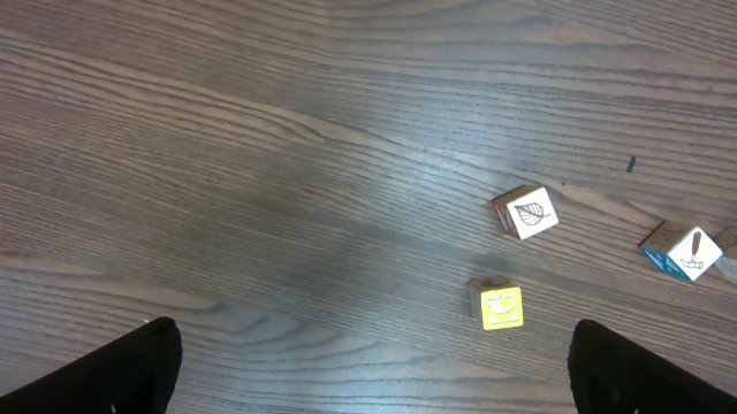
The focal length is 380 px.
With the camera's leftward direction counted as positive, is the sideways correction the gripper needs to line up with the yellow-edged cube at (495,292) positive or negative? Negative
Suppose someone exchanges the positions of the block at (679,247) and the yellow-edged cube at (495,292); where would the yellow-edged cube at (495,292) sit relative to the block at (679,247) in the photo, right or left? Right
